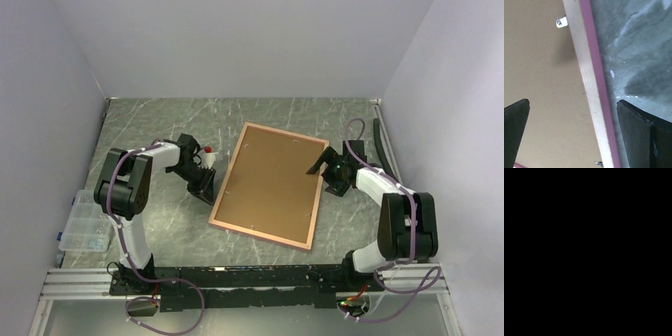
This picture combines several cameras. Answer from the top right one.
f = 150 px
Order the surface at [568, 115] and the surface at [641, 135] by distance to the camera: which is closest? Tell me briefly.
The surface at [641, 135], I think.
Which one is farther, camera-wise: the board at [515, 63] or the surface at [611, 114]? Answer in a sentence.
That's the board at [515, 63].
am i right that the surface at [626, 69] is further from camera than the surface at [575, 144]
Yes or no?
No
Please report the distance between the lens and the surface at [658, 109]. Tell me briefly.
About 6.0 inches from the camera.
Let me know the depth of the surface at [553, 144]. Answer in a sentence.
The depth is 10.5 inches.
